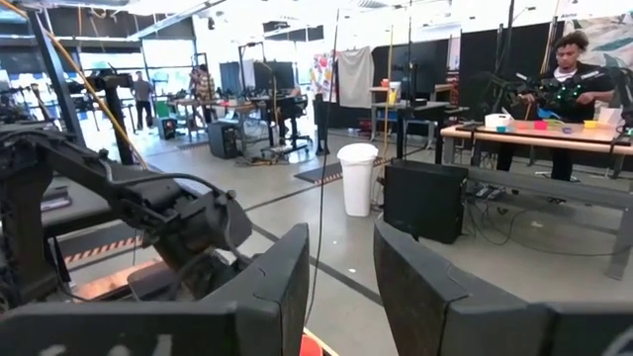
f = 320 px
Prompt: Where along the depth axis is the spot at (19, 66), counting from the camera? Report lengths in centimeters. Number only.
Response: 426.1

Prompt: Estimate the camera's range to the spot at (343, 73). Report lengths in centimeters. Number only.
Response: 573.7

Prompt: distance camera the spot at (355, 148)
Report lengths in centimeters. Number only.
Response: 312.7

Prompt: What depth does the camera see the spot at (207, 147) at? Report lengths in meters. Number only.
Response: 6.137

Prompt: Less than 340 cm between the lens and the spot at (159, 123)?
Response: no

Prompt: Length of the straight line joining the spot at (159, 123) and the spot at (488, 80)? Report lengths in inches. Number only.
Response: 204.4

